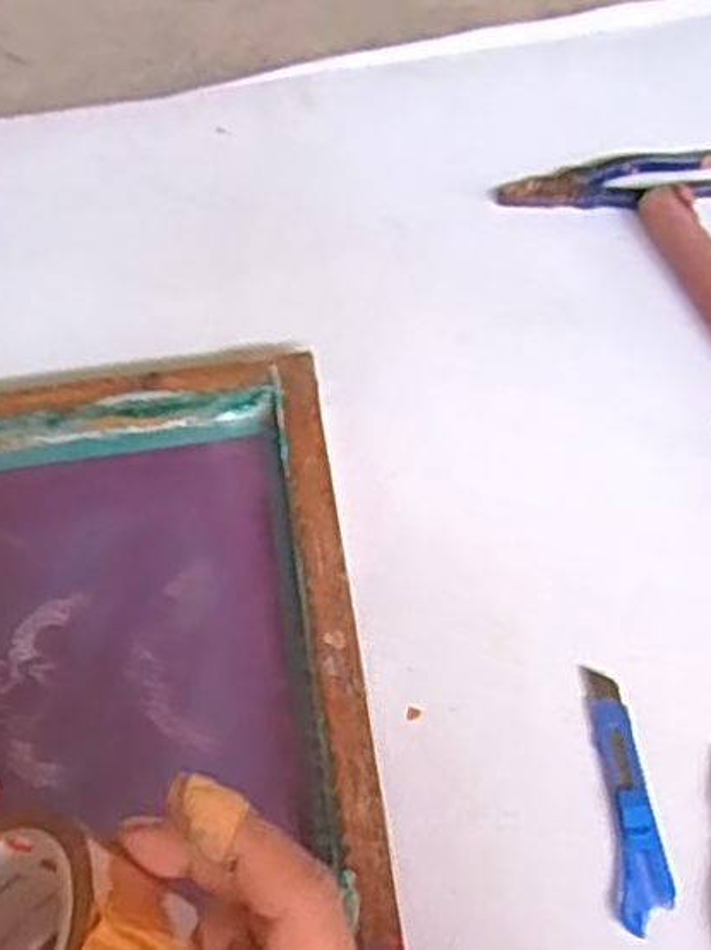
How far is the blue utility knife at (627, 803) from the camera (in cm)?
62.6
